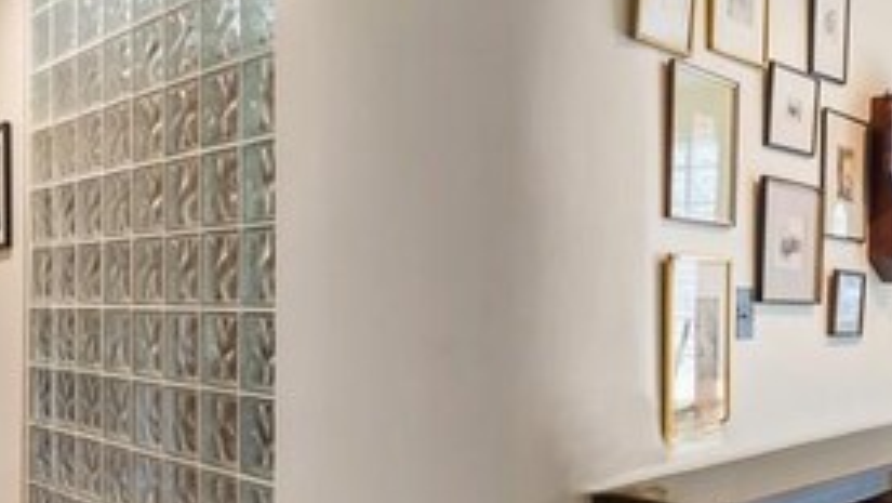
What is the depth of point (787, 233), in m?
2.67
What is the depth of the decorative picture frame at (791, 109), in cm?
268.4
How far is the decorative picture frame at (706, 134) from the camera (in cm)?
233.4
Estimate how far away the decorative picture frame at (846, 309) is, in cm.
294.1
